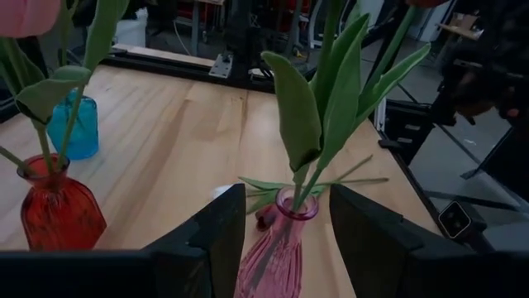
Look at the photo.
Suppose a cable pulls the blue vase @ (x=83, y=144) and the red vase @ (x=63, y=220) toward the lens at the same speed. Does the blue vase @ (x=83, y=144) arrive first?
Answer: No
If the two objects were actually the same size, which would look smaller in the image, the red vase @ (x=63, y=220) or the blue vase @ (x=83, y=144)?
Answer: The blue vase
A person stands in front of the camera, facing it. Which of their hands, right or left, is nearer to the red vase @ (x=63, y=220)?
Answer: Right
